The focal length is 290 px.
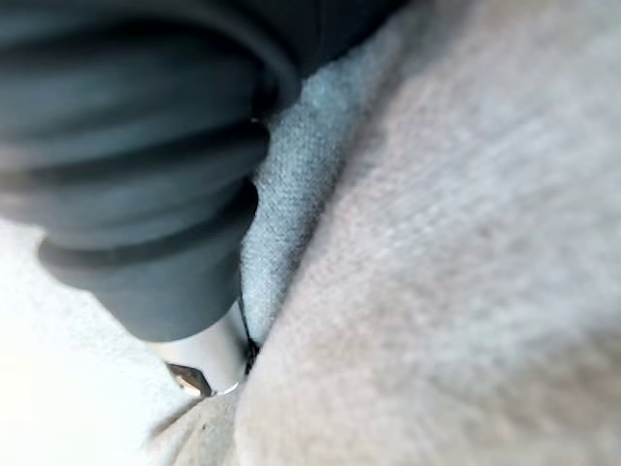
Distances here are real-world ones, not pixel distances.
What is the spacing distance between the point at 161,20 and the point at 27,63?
0.014m

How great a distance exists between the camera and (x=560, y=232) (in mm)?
35

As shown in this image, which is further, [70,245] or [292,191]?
[292,191]

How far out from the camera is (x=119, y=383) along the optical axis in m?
0.094

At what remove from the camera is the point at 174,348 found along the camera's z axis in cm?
6.8

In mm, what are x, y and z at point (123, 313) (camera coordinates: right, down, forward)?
(-34, 13, 56)

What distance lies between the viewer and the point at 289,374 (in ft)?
0.206

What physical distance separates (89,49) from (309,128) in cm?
4.3

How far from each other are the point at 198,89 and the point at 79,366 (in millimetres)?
99

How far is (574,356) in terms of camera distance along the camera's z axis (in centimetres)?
3.2

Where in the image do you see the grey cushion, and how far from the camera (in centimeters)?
(466,252), 4.3 centimeters

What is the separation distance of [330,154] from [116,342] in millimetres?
81

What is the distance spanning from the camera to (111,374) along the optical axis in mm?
92

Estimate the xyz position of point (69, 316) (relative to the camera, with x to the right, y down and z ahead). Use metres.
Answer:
(-0.066, 0.021, 0.082)

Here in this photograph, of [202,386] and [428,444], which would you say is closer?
[428,444]

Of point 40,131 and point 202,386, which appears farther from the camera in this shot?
point 202,386

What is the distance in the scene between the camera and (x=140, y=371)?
0.091m

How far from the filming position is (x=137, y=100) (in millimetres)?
31
